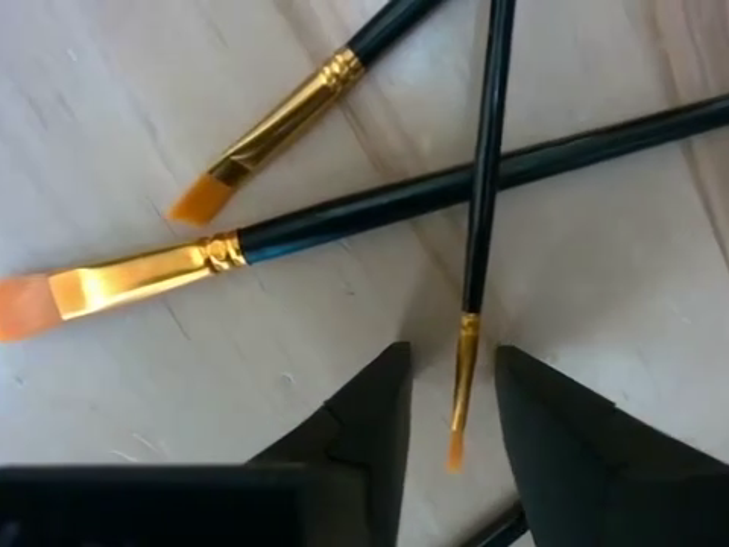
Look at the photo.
<question>Estimate the distance between the camera and the spot at pixel x=412, y=380. Measure in meters.</question>
<answer>About 0.103 m</answer>
<question>Is the spot at pixel x=433, y=520 less than 0.081 m away from where the picture was taken?</question>
<answer>No</answer>
<question>Camera distance of the spot at pixel x=239, y=445, in meters?</question>
<answer>About 0.114 m</answer>
<question>Along the viewing direction, how far away is the spot at pixel x=113, y=82, in meters?</question>
<answer>About 0.096 m</answer>
<question>depth from camera for the spot at pixel x=205, y=245
Measure in meters.</question>
<answer>About 0.099 m</answer>
<question>If I'm looking through this camera, how far away is the spot at pixel x=240, y=230, in meters?</question>
<answer>About 0.100 m</answer>
<question>In the actual world, the spot at pixel x=412, y=380 is how far from the spot at pixel x=240, y=230, in meters?</question>
<answer>About 0.047 m</answer>
<question>What distance is the spot at pixel x=227, y=444 from the camera at, in meters?</question>
<answer>About 0.114 m</answer>
